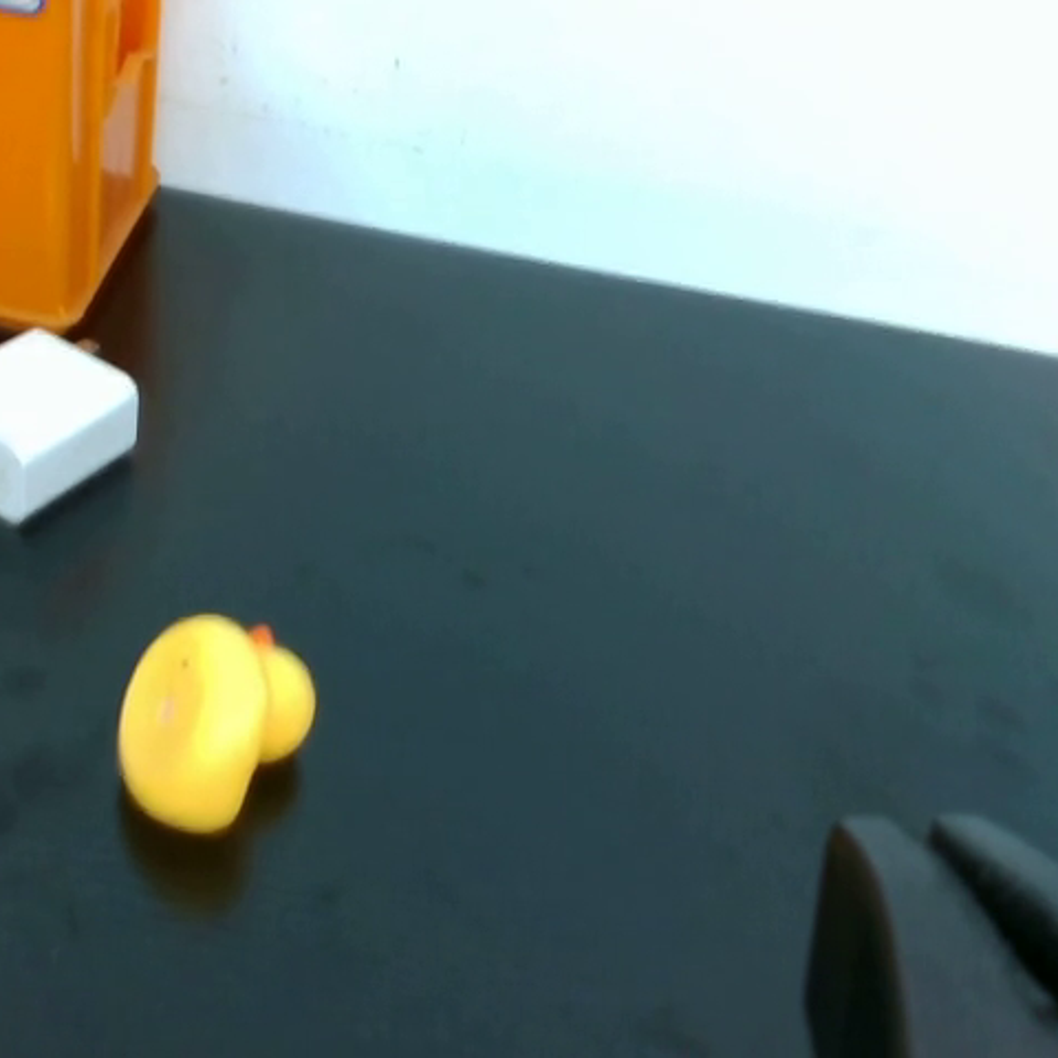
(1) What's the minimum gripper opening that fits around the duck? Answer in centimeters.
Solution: 5.8
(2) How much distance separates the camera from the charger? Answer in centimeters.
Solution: 41.3
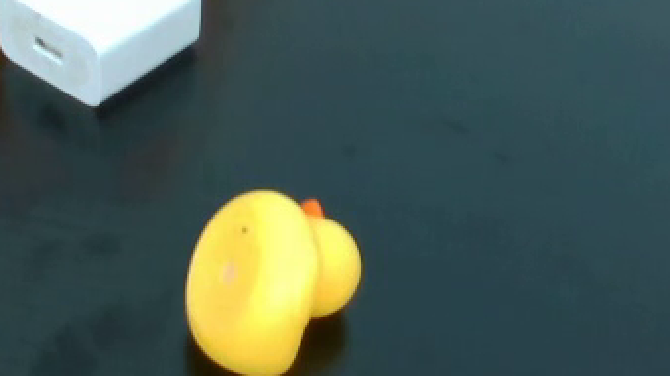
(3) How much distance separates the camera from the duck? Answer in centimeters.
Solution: 32.7
